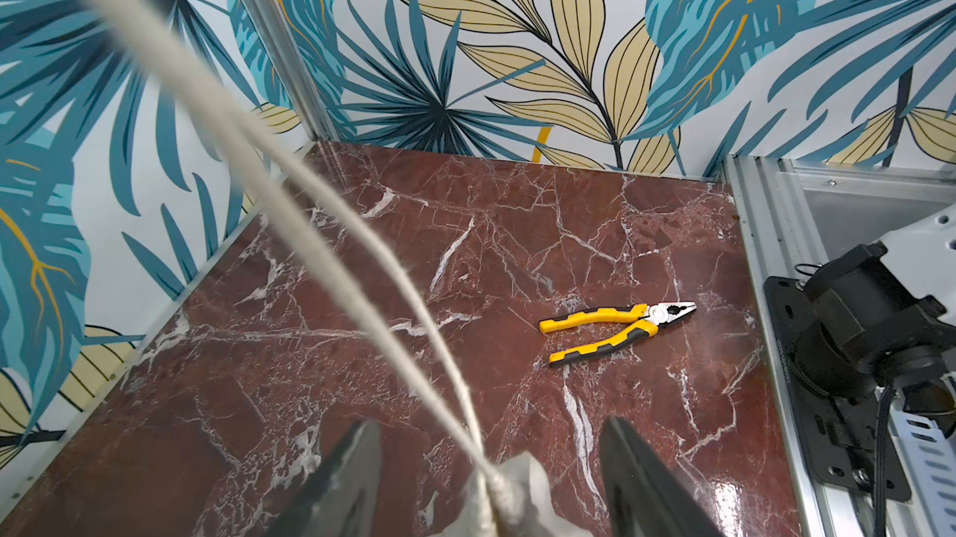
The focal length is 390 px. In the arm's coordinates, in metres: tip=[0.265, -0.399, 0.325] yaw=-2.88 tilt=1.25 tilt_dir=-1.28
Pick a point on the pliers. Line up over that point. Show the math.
Pliers: at (651, 318)
Where the gripper would land: (492, 449)
Offset right in the picture ≈ 0.158 m
Offset up in the picture ≈ 0.195 m
Picture right, in the arm's axes = (cos(yaw), sin(yaw)) = (cos(-2.88), sin(-2.88)) = (-0.966, -0.259)
Picture up, in the arm's axes = (-sin(yaw), cos(yaw)) = (0.259, -0.966)
Move = offset right × picture right + offset up × picture up = 0.158 × (-0.966, -0.259) + 0.195 × (0.259, -0.966) = (-0.102, -0.229) m
Goal = tip + move = (0.265, -0.399) + (-0.102, -0.229) = (0.163, -0.628) m
Distance to move = √((-0.102)² + (-0.229)²) = 0.251 m
Lined up already (within 0.02 m)? 0.251 ≥ 0.02, so no
